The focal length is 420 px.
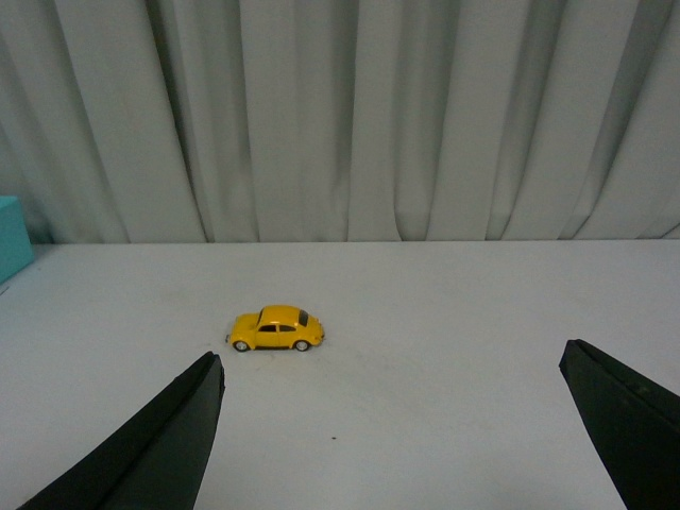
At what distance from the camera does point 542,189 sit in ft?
1.993

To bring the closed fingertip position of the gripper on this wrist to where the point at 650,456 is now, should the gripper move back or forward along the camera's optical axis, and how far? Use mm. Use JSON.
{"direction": "back", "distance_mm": 27}

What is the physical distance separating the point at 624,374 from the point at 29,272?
0.765 metres

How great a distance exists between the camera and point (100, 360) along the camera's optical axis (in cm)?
46.7

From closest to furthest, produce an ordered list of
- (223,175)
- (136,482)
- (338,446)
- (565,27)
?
1. (136,482)
2. (338,446)
3. (565,27)
4. (223,175)

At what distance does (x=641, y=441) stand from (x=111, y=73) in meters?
0.611

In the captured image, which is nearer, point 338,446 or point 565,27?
point 338,446

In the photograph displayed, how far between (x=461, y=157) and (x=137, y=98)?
0.432 m

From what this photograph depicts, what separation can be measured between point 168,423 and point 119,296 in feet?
1.869

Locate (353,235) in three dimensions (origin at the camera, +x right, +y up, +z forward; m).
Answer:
(0.020, 0.038, 0.647)

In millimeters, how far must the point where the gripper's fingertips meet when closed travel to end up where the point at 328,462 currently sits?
299

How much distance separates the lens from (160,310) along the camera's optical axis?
54.9 cm

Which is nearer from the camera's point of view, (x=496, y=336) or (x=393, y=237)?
(x=496, y=336)

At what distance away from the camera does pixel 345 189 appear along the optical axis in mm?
614

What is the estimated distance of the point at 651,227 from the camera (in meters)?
0.643

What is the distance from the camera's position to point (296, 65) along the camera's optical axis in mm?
517

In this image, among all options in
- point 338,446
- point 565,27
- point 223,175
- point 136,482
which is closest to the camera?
point 136,482

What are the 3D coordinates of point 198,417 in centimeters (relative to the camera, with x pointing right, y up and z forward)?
(-3.0, -3.3, 8.8)

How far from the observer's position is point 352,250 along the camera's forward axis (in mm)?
691

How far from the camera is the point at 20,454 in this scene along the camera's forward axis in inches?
14.58

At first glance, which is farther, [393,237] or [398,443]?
[393,237]

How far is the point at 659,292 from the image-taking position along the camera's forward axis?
0.585 m

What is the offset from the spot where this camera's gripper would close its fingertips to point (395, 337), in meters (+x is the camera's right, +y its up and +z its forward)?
(0.057, -0.068, 0.396)

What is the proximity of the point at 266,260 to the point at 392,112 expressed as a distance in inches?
11.43

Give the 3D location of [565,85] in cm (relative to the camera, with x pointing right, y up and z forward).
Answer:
(28.3, 21.9, 52.6)

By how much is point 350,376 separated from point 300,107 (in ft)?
1.121

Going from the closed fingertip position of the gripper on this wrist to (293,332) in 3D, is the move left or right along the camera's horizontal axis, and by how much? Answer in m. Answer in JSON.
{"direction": "left", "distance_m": 0.056}
